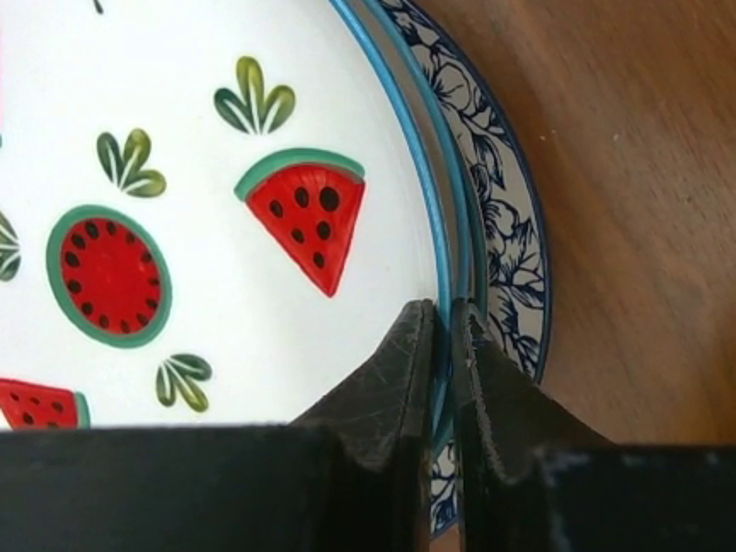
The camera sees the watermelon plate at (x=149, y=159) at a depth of 18 centimetres.
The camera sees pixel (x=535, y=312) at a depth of 19 centimetres.
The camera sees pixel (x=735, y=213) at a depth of 19 centimetres.
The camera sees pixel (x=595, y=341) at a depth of 21 centimetres.
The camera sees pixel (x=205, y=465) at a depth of 4 centimetres.
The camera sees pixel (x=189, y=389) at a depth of 20 centimetres.
